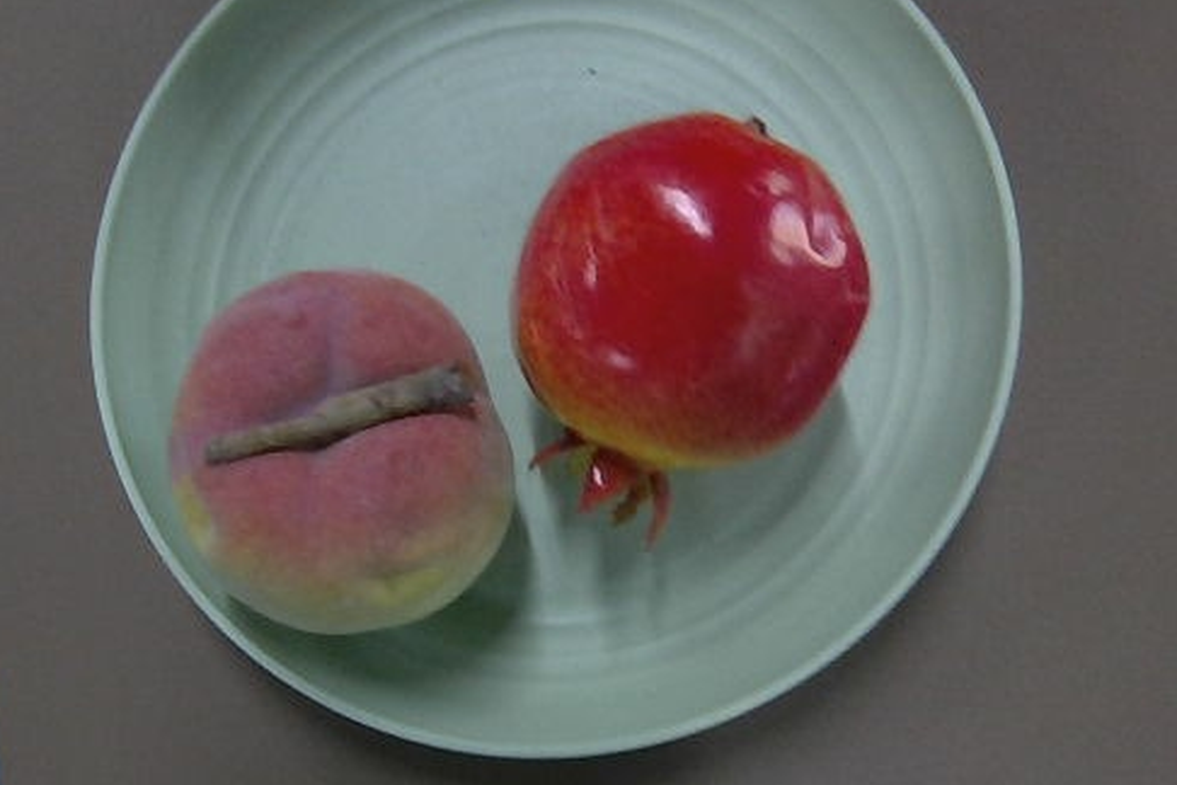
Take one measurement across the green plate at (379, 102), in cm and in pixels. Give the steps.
True size: about 22.3 cm
Edges: (93, 345), (1015, 345)
Size in the image = 1015 - 93 = 922 px
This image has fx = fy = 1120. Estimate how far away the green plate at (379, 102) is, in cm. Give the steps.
Depth = focal length * true size / size in the image = 1120 * 22.3 / 922 = 27.1 cm
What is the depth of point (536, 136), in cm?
29.6
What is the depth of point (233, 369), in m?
0.23
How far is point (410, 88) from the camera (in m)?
0.29
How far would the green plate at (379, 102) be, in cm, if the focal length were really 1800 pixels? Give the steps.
Depth = focal length * true size / size in the image = 1800 * 22.3 / 922 = 43.5 cm
